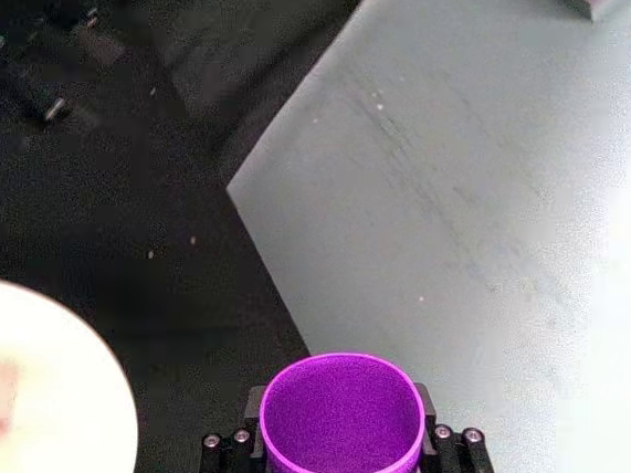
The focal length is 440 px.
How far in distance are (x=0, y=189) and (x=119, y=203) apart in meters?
0.098

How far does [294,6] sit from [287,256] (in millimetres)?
462

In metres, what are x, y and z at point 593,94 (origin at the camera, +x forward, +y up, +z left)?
(0.596, 0.194, -0.379)

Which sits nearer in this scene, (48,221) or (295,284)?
(48,221)

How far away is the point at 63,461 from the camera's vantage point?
199 mm

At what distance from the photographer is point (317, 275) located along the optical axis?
0.824 metres

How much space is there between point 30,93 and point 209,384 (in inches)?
9.48

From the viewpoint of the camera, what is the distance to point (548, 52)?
634 millimetres

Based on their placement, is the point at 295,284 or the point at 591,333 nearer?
the point at 591,333

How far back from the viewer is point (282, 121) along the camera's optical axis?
0.913 metres

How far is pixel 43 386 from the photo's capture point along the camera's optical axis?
21.3cm

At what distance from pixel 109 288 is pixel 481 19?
2.218ft

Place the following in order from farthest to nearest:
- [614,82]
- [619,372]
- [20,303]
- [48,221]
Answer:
[614,82] → [619,372] → [48,221] → [20,303]

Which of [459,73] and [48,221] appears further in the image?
[459,73]

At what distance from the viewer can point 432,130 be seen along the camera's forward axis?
0.720 metres

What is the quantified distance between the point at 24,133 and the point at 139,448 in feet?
0.933

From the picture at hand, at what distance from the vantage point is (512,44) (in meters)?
0.663

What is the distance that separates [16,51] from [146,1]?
0.546 metres

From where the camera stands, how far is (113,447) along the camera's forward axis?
190 millimetres

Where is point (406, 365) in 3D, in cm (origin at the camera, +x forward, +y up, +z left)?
(70.6, -20.9, -14.7)

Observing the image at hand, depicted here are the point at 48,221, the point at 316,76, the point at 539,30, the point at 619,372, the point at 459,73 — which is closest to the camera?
the point at 48,221

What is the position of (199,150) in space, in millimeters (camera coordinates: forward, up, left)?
(573, 113, 153)

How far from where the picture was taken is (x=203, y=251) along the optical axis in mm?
444
